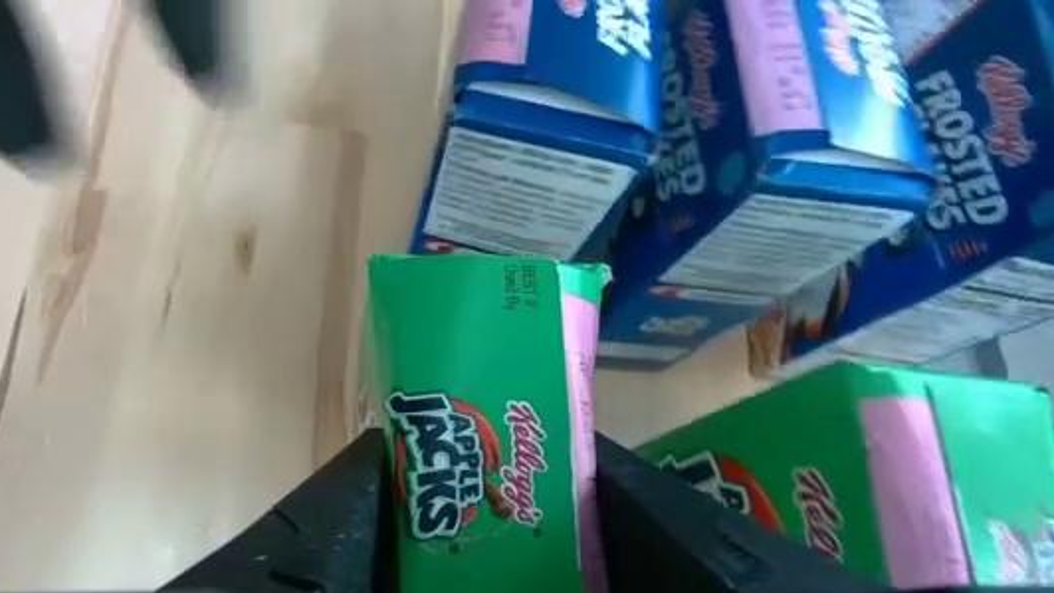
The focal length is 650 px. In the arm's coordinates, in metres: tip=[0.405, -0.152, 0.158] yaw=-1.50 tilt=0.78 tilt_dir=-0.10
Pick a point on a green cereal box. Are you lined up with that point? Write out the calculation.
Green cereal box: at (488, 467)
Going straight down, the gripper lands at: (497, 463)
Gap right in the image: about -0.007 m
Gap up in the image: about -0.006 m
Image right, in the arm's axes = (cos(yaw), sin(yaw)) = (cos(-1.50), sin(-1.50)) = (0.071, -0.997)
Image up, in the arm's axes = (-sin(yaw), cos(yaw)) = (0.997, 0.071)
Move = gap right * image right + gap up * image up = -0.007 * (0.071, -0.997) + (-0.006) * (0.997, 0.071) = (-0.006, 0.007) m
Target = tip + move = (0.405, -0.152) + (-0.006, 0.007) = (0.399, -0.145) m
Distance to move = sqrt((-0.006)^2 + 0.007^2) = 0.009 m
Lined up (within 0.02 m)? 0.009 < 0.02, so yes
